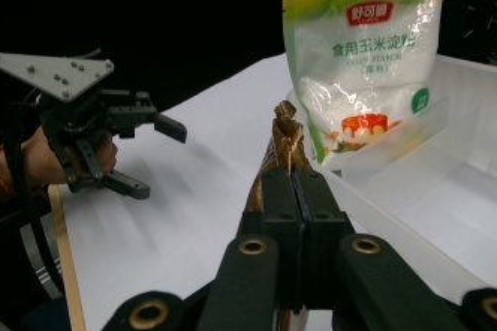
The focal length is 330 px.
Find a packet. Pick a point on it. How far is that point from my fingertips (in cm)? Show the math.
Where the fingertips would meet: pixel (288, 189), depth ~ 11.2 cm
Packet: pixel (361, 35), depth ~ 28.2 cm
Ahead = object depth - fingertip depth = 28.2 - 11.2 = 17.0 cm
Right of the fingertips ~ 7.7 cm
Down from the fingertips ~ -12.4 cm
Total distance = sqrt(ahead**2 + right**2 + down**2) = sqrt(17.0**2 + 7.7**2 + (-12.4)**2) = 22.4 cm
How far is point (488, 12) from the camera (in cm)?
149.3
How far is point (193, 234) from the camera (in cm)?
32.8
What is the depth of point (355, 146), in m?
0.29
